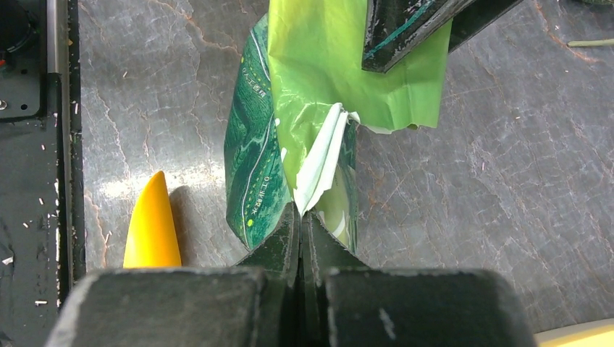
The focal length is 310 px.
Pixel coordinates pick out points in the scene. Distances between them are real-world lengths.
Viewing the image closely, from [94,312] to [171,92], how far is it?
35.8cm

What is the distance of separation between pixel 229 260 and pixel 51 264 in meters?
0.17

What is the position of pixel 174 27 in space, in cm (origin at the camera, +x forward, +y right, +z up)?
(36.5, -15.4, 17.3)

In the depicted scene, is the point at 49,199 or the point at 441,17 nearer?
the point at 441,17

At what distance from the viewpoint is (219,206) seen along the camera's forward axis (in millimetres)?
327

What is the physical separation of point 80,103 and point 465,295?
0.41 meters

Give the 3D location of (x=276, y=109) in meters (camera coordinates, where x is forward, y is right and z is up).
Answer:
(0.150, -0.014, 0.031)

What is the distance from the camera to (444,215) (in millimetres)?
351

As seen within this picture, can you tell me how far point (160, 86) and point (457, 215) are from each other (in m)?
0.37

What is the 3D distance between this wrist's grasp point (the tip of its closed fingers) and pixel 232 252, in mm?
195

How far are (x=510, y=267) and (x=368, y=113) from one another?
12.01 inches

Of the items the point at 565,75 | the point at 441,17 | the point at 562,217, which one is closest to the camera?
the point at 441,17

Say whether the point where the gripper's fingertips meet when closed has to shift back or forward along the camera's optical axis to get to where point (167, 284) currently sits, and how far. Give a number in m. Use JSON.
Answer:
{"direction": "back", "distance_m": 0.116}

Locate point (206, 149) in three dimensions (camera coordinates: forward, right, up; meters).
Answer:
(0.338, -0.108, 0.027)

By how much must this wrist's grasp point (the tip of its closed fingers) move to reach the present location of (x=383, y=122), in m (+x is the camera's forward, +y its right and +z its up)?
(0.010, 0.042, 0.044)

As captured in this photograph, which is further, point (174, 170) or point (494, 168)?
point (494, 168)

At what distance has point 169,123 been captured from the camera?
13.39 inches

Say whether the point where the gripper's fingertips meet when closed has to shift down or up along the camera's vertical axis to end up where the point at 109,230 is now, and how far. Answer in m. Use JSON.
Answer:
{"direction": "down", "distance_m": 0.040}

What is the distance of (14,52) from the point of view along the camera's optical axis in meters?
0.33

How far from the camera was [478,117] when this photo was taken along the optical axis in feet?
1.25

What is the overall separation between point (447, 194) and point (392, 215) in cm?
7.1

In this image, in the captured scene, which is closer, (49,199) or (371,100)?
(371,100)

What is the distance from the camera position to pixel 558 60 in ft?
1.35

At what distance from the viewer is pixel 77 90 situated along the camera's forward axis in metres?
0.34

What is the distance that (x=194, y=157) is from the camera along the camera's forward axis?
1.100 ft

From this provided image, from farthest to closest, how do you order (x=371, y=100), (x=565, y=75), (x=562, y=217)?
(x=565, y=75) > (x=562, y=217) > (x=371, y=100)

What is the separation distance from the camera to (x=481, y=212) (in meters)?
0.36
